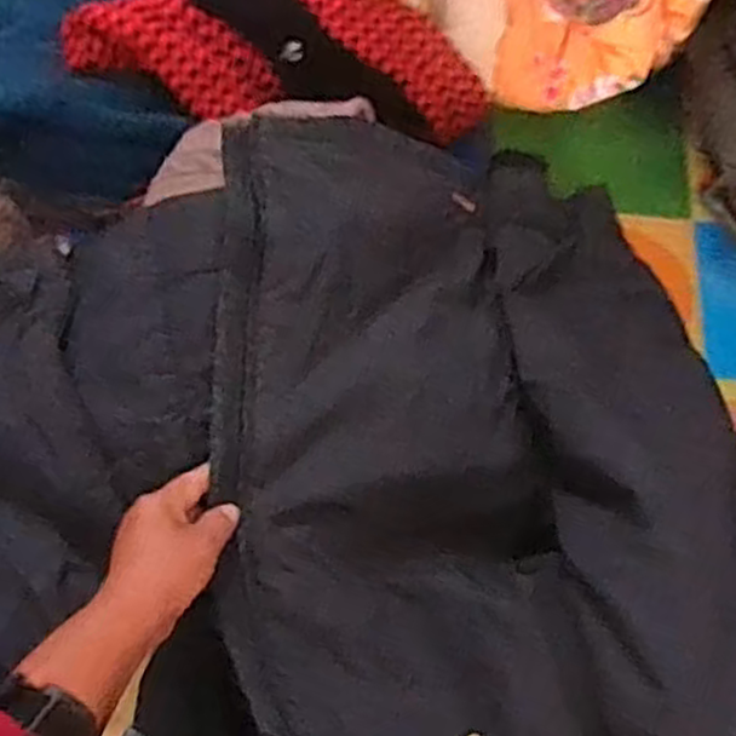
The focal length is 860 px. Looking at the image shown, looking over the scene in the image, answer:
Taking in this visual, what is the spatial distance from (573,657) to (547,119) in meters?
0.621

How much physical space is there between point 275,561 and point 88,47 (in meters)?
0.532

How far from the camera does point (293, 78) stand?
0.878 metres

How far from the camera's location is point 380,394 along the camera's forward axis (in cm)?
63.2

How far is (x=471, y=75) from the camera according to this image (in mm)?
898

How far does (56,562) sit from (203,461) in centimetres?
12.7

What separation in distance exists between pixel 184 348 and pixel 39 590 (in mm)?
200

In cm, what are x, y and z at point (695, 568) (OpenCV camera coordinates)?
(19.4, 12.1, 48.9)

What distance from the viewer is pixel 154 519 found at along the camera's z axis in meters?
0.535

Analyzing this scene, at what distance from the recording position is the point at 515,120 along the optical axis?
3.108 ft

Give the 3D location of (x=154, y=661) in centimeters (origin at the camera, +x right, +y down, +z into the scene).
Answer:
(-14.8, 20.9, 58.0)

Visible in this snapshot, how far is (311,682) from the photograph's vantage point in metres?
0.525

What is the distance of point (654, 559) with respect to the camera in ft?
1.639

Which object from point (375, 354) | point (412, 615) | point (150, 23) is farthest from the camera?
point (150, 23)

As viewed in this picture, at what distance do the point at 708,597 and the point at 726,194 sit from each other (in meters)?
0.504

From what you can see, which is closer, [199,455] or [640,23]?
[199,455]

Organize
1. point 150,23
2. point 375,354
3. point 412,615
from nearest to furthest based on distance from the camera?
point 412,615 < point 375,354 < point 150,23

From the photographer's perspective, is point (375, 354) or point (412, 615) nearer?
point (412, 615)

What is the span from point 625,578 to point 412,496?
0.164 m

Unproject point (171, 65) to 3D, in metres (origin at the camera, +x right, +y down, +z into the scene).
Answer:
(-0.178, -0.266, 0.849)

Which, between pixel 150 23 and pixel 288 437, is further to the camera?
pixel 150 23

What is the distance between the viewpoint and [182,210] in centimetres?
69.8

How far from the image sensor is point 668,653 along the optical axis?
1.536ft
